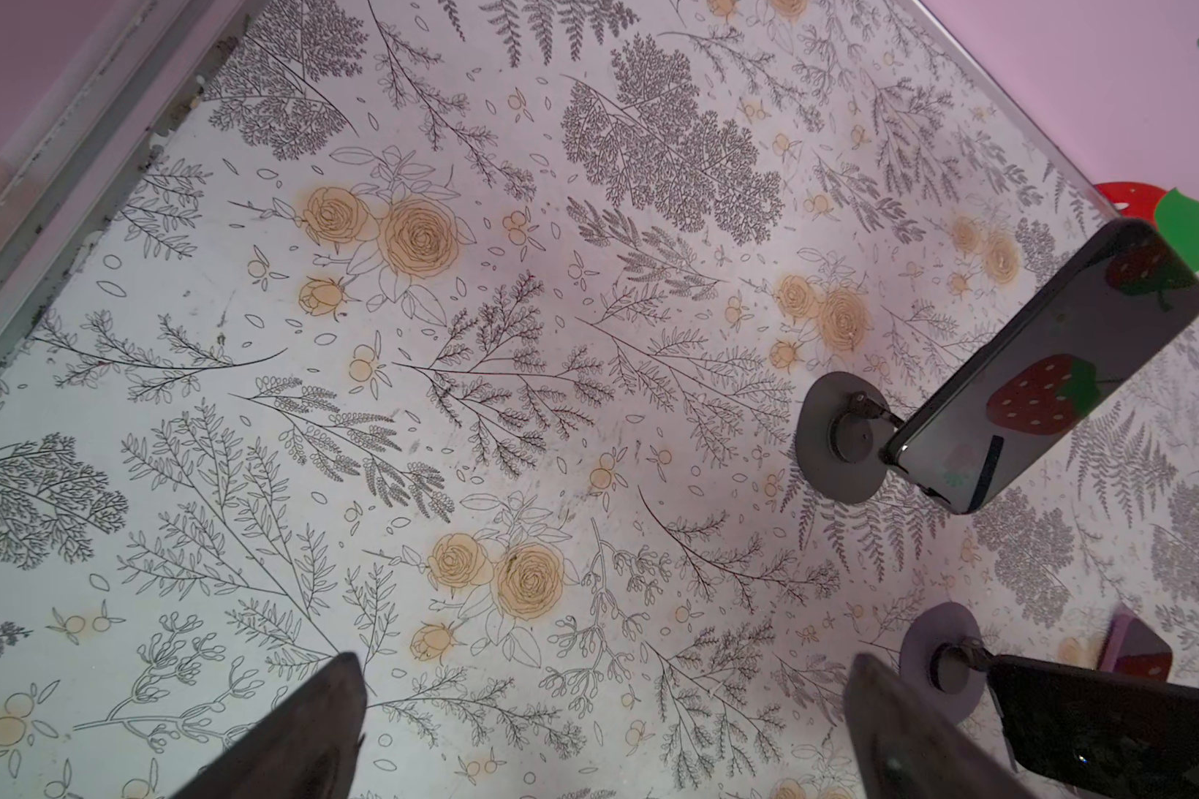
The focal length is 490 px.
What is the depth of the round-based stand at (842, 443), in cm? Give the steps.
Real span ~ 8.1 cm
Edge pixels: (831, 499), (856, 375)
Apparent span = sqrt((856 - 831)**2 + (499 - 375)**2) = 126 px
Distance = focal length * real span / apparent span = 490 * 8.1 / 126 = 31.5 cm
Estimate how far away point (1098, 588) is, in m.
0.40
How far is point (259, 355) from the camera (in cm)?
23.1
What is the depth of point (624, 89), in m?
0.29
